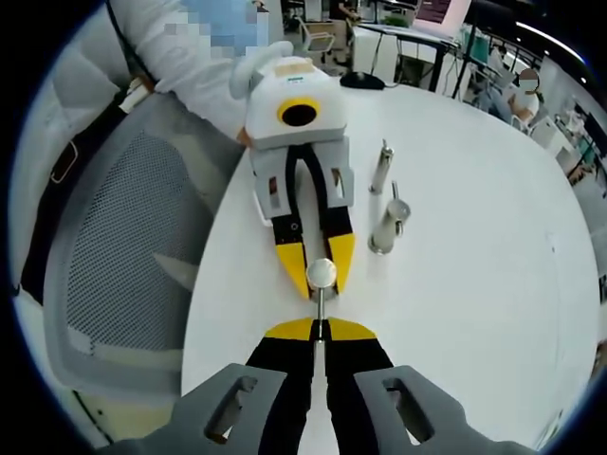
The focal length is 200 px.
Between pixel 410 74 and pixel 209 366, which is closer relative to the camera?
pixel 209 366

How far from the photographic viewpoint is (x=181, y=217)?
0.796 feet

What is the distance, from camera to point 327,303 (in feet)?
0.57

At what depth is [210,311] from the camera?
0.567 feet

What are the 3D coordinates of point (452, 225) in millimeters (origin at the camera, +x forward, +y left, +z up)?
(205, -172, 7)

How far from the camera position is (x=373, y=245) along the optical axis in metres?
0.20

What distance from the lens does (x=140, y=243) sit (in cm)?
17.1

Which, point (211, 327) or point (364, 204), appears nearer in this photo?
point (211, 327)

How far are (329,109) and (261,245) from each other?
0.480ft

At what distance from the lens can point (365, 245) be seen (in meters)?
0.20

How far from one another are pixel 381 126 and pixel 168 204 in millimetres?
351

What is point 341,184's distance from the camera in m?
0.16

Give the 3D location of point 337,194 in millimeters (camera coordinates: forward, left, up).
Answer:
(156, -19, 29)

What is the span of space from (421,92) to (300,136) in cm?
50.4

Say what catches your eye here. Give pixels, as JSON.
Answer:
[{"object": "cotter pin", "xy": [321, 307]}]

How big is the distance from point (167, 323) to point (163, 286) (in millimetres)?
56

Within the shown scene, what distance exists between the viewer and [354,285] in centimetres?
18.1

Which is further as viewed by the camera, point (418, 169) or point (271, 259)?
point (418, 169)
